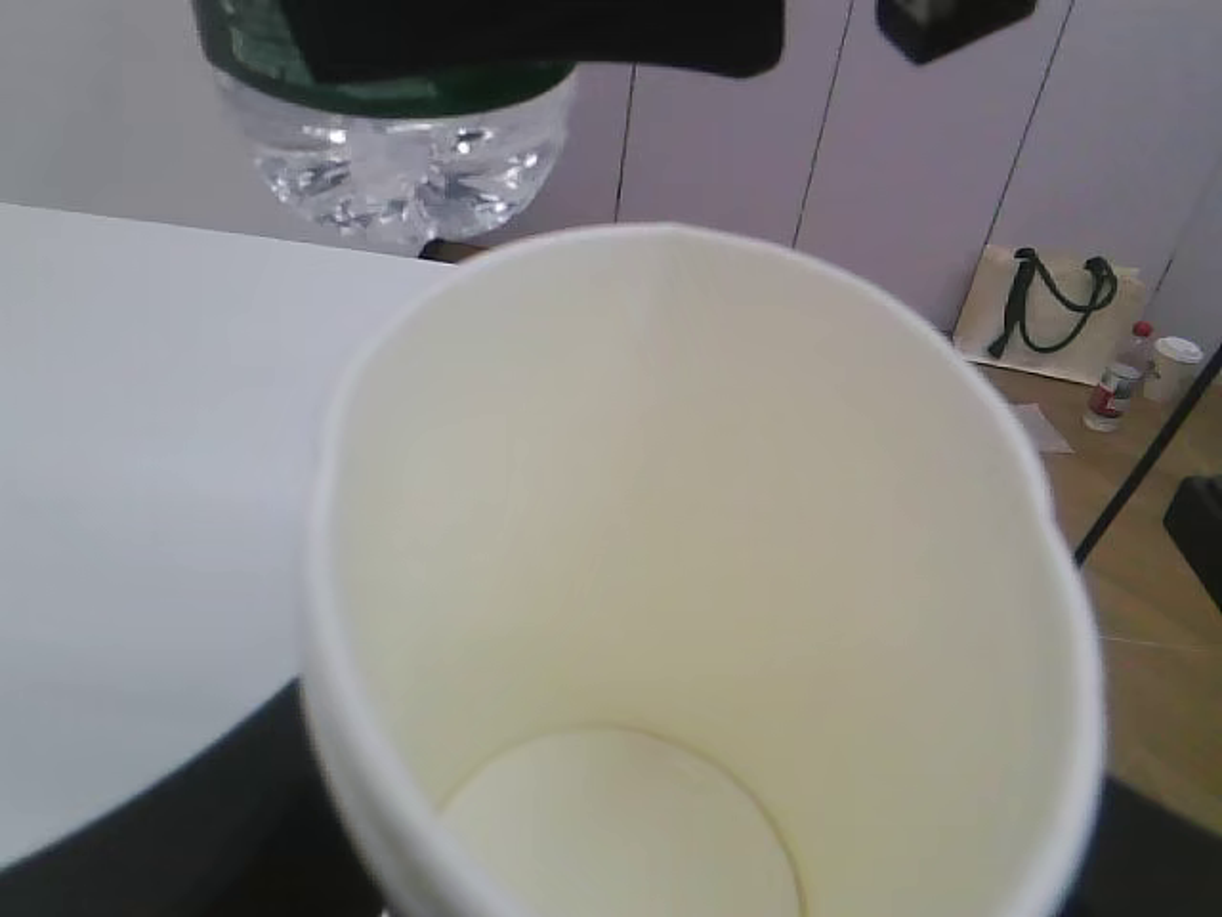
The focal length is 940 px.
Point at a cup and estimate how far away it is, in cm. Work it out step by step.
Location: (1173, 363)
Edges: (1165, 402), (1181, 339)
Size in pixels = sqrt((1181 - 1165)**2 + (402 - 339)**2) = 65 px
Real size ~ 14.6 cm
Depth = focal length * real size / size in pixels = 940 * 14.6 / 65 = 211.1 cm
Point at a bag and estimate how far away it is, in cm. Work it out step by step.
Location: (1051, 316)
Edges: (968, 295), (1130, 328)
Size in pixels = sqrt((1130 - 968)**2 + (328 - 295)**2) = 165 px
Real size ~ 37.5 cm
Depth = focal length * real size / size in pixels = 940 * 37.5 / 165 = 213.6 cm
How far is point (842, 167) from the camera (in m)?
1.979
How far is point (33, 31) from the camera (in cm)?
71.1
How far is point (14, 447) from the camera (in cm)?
33.9
